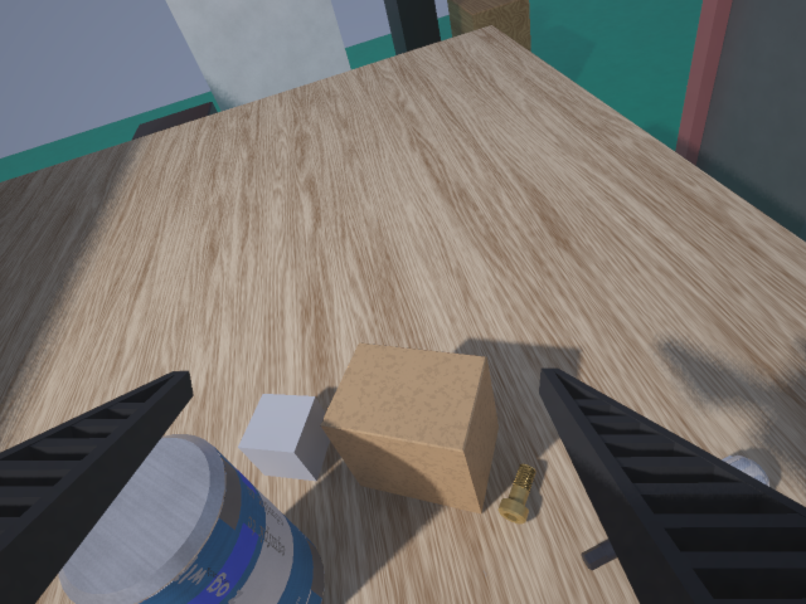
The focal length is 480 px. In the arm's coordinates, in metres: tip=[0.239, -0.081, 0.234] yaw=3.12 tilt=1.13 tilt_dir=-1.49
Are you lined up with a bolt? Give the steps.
Bolt: pixel (518, 496)
Going straight down, the gripper lands at: (471, 601)
Gap right in the image ≈ 0.032 m
Gap up in the image ≈ 0.045 m
Image right, in the arm's axes = (cos(yaw), sin(yaw)) = (cos(3.12), sin(3.12)) = (-1.000, 0.022)
Image up, in the arm's axes = (-sin(yaw), cos(yaw)) = (-0.022, -1.000)
Move = gap right × image right + gap up × image up = 0.032 × (-1.000, 0.022) + 0.045 × (-0.022, -1.000) = (-0.033, -0.044) m
New position = tip + move = (0.239, -0.081) + (-0.033, -0.044) = (0.206, -0.125) m
Distance to move = √((-0.033)² + (-0.044)²) = 0.055 m
Lined up (within 0.02 m)? 0.055 ≥ 0.02, so no
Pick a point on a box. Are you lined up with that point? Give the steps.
Box: pixel (416, 423)
Going straight down, the gripper lands at: (471, 601)
Gap right in the image ≈ -0.011 m
Gap up in the image ≈ 0.060 m
Image right, in the arm's axes = (cos(yaw), sin(yaw)) = (cos(3.12), sin(3.12)) = (-1.000, 0.022)
Image up, in the arm's axes = (-sin(yaw), cos(yaw)) = (-0.022, -1.000)
Move = gap right × image right + gap up × image up = -0.011 × (-1.000, 0.022) + 0.060 × (-0.022, -1.000) = (0.010, -0.060) m
New position = tip + move = (0.239, -0.081) + (0.010, -0.060) = (0.249, -0.141) m
Distance to move = √(0.010² + (-0.060)²) = 0.061 m
Lined up (within 0.02 m)? 0.061 ≥ 0.02, so no
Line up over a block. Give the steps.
Block: pixel (286, 437)
Going straight down, the gripper lands at: (471, 601)
Gap right in the image ≈ -0.099 m
Gap up in the image ≈ 0.082 m
Image right, in the arm's axes = (cos(yaw), sin(yaw)) = (cos(3.12), sin(3.12)) = (-1.000, 0.022)
Image up, in the arm's axes = (-sin(yaw), cos(yaw)) = (-0.022, -1.000)
Move = gap right × image right + gap up × image up = -0.099 × (-1.000, 0.022) + 0.082 × (-0.022, -1.000) = (0.097, -0.084) m
New position = tip + move = (0.239, -0.081) + (0.097, -0.084) = (0.336, -0.165) m
Distance to move = √(0.097² + (-0.084)²) = 0.128 m
Lined up already (within 0.02 m)? 0.128 ≥ 0.02, so no
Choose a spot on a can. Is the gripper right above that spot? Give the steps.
Can: pixel (193, 539)
Going straight down, the gripper lands at: (471, 601)
Gap right in the image ≈ -0.083 m
Gap up in the image ≈ -0.005 m (as if seen from straight overhead; perspective puts the point's pixel above the landing spot)
Image right, in the arm's axes = (cos(yaw), sin(yaw)) = (cos(3.12), sin(3.12)) = (-1.000, 0.022)
Image up, in the arm's axes = (-sin(yaw), cos(yaw)) = (-0.022, -1.000)
Move = gap right × image right + gap up × image up = -0.083 × (-1.000, 0.022) + (-0.005) × (-0.022, -1.000) = (0.083, 0.003) m
New position = tip + move = (0.239, -0.081) + (0.083, 0.003) = (0.322, -0.078) m
Distance to move = √(0.083² + 0.003²) = 0.083 m
Lined up (within 0.02 m)? 0.083 ≥ 0.02, so no
